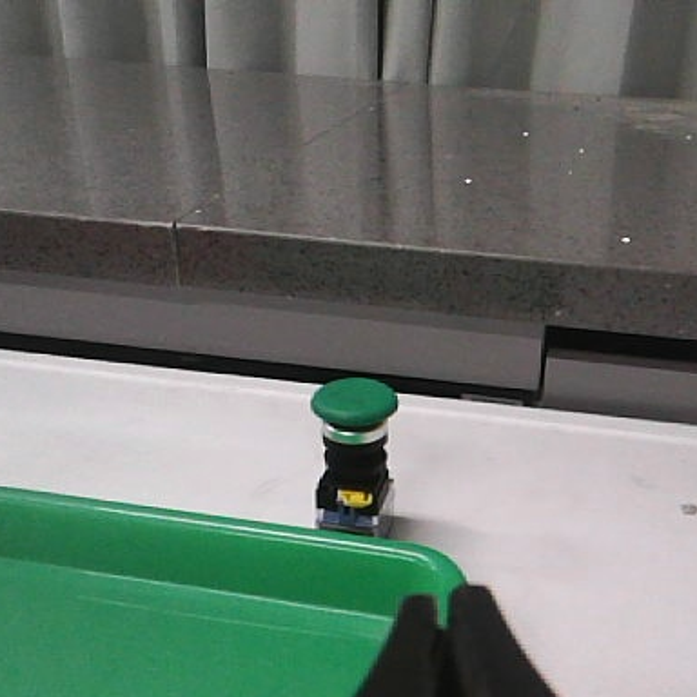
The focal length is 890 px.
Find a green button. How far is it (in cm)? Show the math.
Location: (356, 403)
Opposite edges: (311, 402), (396, 402)
Apparent size = 396 - 311 = 85 px
Physical size: about 3.7 cm
Depth = focal length * physical size / apparent size = 890 * 3.7 / 85 = 38.7 cm
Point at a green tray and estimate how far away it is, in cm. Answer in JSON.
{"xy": [98, 679], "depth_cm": 34.3}
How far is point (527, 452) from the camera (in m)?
0.505
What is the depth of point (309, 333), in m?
0.564
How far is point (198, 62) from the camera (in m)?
1.108
